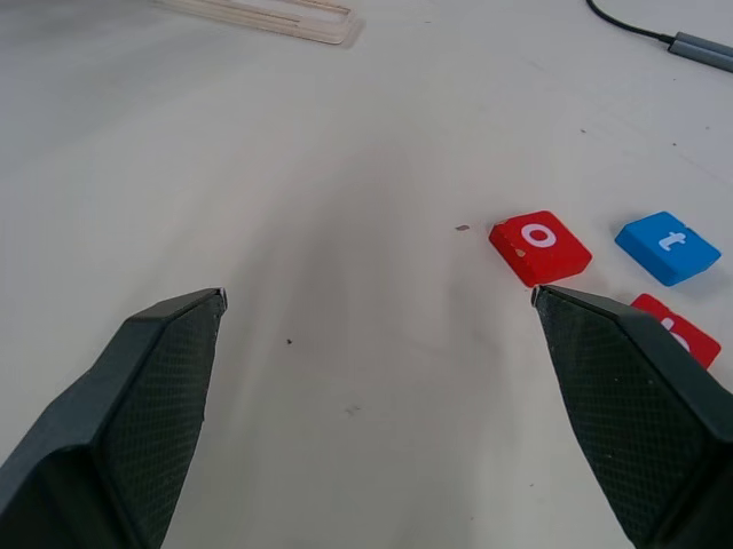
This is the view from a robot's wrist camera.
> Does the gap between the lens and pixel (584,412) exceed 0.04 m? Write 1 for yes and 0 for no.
1
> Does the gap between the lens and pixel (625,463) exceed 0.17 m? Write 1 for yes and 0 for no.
0
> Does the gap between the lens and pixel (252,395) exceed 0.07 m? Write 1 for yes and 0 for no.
1
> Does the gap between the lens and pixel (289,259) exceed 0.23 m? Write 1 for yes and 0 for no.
0
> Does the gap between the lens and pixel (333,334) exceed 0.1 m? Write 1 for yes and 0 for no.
1
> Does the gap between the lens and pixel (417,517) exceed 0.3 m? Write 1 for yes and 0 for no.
0
